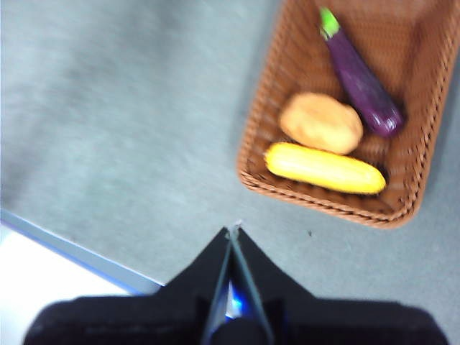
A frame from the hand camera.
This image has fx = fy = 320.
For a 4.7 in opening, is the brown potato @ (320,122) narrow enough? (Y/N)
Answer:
Y
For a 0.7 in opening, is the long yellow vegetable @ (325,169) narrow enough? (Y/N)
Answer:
N
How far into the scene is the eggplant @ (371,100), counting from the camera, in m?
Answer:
approx. 0.363 m
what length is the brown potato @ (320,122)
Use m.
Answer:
approx. 0.090 m
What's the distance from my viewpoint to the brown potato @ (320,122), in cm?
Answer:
approx. 35.4 cm
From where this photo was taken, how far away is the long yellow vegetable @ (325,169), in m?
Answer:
approx. 0.361 m
